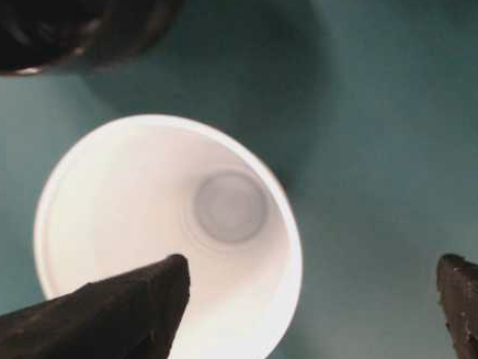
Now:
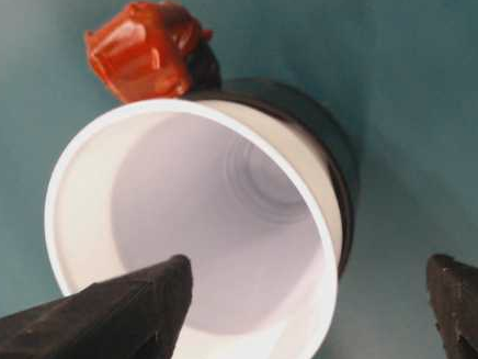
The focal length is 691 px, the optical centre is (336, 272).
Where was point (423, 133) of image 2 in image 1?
out of view
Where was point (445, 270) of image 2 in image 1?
on the gripper
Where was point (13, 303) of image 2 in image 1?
out of view
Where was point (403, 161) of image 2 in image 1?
out of view
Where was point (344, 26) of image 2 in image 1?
out of view
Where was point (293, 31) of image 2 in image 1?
out of view
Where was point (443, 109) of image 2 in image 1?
out of view
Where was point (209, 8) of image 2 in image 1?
out of view
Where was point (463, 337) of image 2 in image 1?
on the gripper
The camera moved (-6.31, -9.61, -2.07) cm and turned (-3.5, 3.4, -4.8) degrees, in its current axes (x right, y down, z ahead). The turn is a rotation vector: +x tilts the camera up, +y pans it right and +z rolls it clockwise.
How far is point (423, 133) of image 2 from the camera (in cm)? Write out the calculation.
Match in image 1: out of view, so can't triangulate
Depth by eye: about 24.5 cm
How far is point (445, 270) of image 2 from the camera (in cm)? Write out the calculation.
Match in image 1: it moves with the camera, so can't triangulate
Depth by eye: about 11.5 cm
